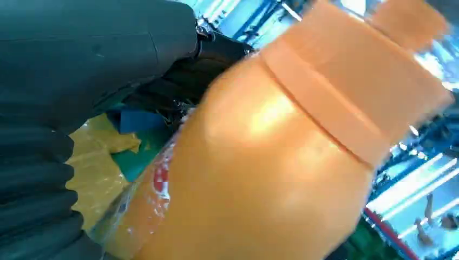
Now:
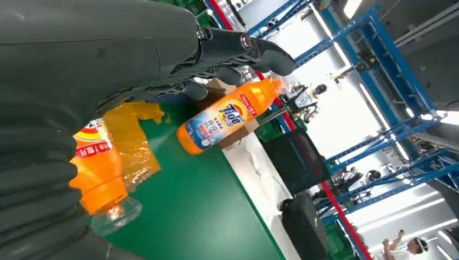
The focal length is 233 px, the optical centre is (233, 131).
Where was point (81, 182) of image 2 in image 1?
hidden
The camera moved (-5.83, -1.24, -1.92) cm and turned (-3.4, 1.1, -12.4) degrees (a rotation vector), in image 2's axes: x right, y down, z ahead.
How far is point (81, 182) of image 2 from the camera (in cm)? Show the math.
Same point in image 1: hidden, so can't triangulate
Estimated depth ≈ 26.7 cm
